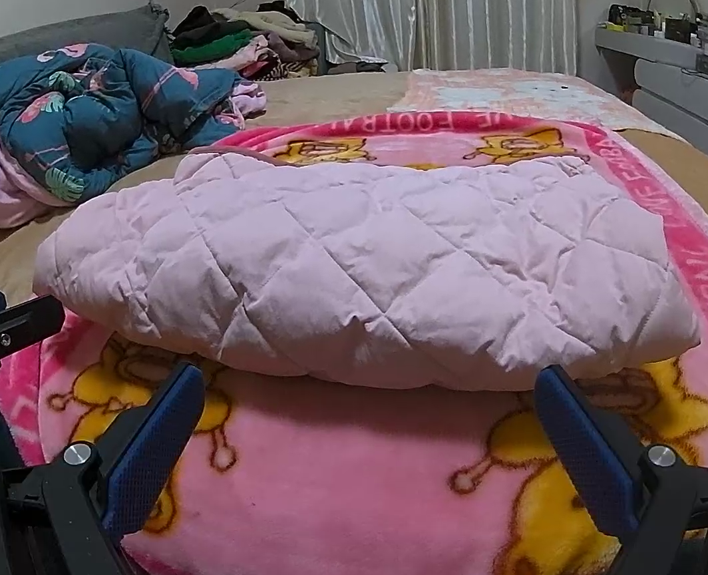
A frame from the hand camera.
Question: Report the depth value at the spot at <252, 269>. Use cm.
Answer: 28.5cm

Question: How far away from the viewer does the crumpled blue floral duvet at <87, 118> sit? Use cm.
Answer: 79.0cm

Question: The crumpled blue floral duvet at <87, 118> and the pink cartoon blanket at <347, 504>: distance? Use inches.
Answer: 40.2in

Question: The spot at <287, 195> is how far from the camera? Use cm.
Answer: 33.6cm

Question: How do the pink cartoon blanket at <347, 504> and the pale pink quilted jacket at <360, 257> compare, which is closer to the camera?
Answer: The pink cartoon blanket

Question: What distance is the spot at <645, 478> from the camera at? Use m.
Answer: 0.066m

